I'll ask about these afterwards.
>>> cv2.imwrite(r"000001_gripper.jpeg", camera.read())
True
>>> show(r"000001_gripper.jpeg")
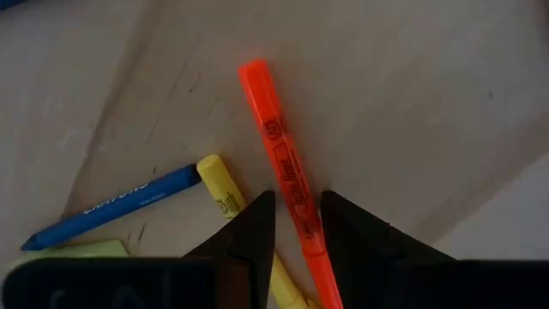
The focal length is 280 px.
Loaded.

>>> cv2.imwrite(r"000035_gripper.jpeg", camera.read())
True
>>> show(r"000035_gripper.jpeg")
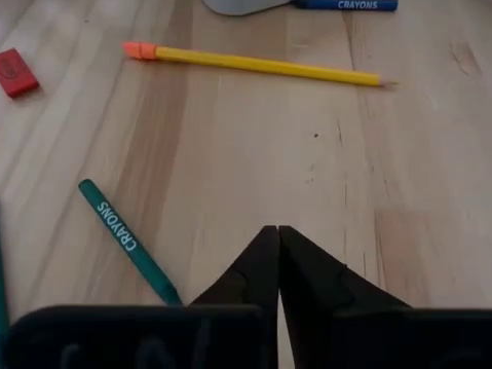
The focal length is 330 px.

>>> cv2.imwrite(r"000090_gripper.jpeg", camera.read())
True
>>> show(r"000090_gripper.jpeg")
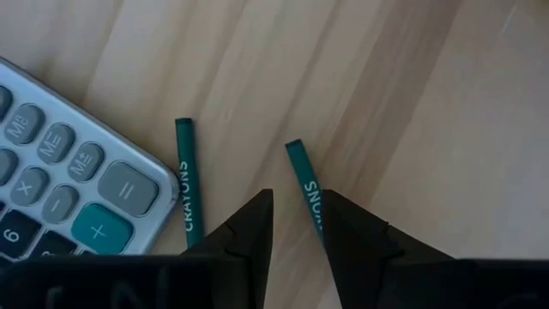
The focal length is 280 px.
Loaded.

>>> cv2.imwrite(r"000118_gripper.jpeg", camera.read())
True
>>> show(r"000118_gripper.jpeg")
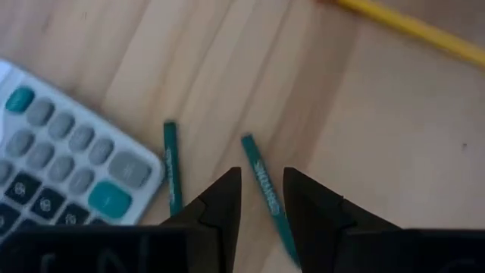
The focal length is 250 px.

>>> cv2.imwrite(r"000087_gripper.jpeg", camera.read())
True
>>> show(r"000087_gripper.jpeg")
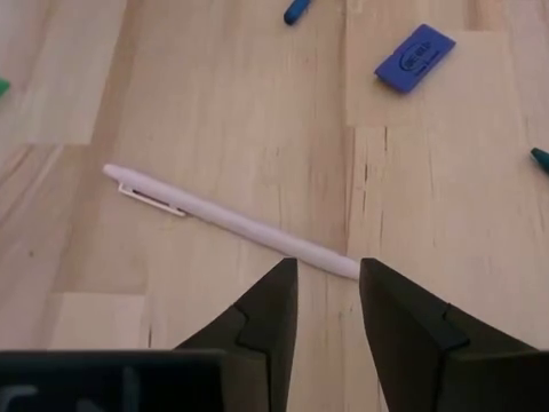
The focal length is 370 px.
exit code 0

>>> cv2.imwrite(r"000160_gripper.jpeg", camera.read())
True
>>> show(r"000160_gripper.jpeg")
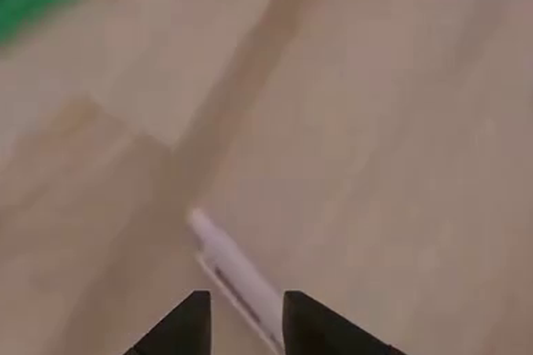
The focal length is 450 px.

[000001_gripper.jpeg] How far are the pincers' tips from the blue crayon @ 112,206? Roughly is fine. 7 cm
